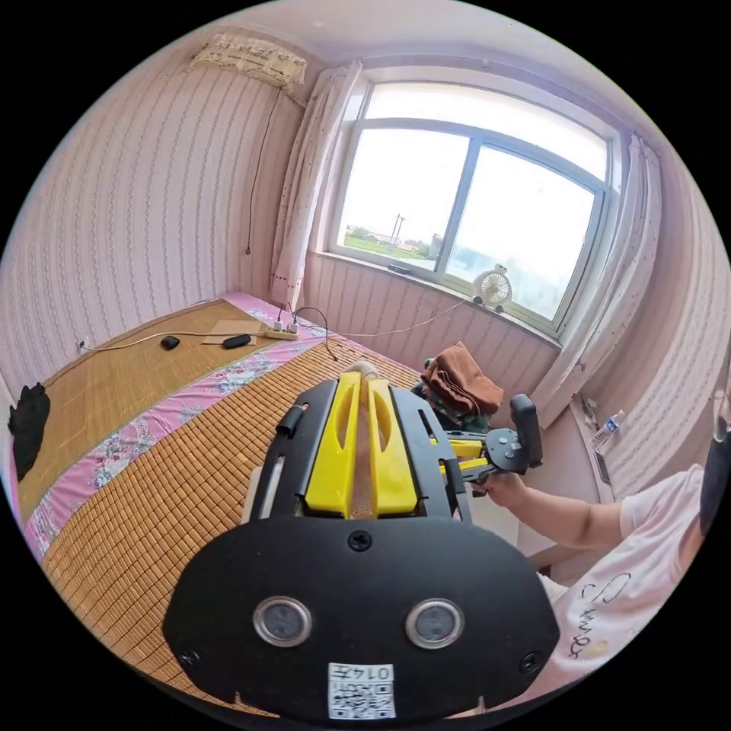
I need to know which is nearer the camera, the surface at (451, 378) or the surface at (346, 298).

The surface at (451, 378)

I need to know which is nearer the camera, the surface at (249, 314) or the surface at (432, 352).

The surface at (249, 314)

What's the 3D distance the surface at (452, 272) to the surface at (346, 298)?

0.82 m

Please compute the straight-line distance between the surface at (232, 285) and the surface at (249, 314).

0.47 m

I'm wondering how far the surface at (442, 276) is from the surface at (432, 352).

0.54 m

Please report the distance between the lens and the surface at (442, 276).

1.34 m

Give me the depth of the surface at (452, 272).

1.32 m

